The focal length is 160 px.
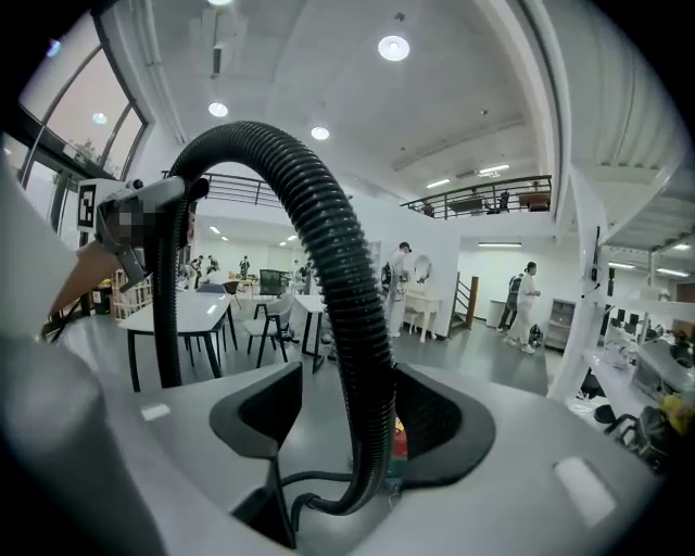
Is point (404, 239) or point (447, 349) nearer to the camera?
point (447, 349)

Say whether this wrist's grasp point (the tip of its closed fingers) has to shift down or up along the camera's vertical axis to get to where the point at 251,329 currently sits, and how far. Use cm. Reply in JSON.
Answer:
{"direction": "down", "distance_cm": 44.6}

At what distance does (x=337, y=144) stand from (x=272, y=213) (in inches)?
151.90

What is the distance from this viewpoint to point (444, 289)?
2.925m

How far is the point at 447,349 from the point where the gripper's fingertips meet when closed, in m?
3.148

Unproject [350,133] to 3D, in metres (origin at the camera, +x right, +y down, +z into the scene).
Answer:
(0.125, -5.480, 4.787)

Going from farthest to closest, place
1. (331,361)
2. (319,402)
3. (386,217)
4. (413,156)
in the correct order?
1. (413,156)
2. (386,217)
3. (331,361)
4. (319,402)

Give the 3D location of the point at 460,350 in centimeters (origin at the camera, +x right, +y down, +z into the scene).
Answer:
(200.2, 119.0, 242.2)

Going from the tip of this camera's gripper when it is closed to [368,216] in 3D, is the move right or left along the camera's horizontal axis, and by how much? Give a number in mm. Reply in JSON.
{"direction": "right", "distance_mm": 673}

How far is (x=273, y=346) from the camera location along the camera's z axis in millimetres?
2133

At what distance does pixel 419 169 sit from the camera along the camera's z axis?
652.1cm

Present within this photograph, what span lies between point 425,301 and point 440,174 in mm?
7310

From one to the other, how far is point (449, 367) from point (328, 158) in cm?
753.7

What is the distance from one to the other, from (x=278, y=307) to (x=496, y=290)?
18.984 feet

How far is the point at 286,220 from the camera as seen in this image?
5156 millimetres

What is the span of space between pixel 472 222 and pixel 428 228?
1.806 metres

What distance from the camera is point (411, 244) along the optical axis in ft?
11.627

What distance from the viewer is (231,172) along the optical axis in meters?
4.025

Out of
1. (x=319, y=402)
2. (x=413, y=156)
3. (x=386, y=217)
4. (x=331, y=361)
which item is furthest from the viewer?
(x=413, y=156)

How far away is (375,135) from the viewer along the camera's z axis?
15.824ft

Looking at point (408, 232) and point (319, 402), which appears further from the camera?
point (408, 232)

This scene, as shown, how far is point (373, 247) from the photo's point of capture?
4418 mm

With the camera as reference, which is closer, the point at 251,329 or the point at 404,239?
the point at 251,329

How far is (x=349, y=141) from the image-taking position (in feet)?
17.276

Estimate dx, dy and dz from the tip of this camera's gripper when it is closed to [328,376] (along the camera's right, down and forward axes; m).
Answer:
(-0.198, 0.999, 1.582)

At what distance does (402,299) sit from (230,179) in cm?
603.1

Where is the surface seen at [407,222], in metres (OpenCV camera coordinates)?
(1.449, -1.437, 3.642)
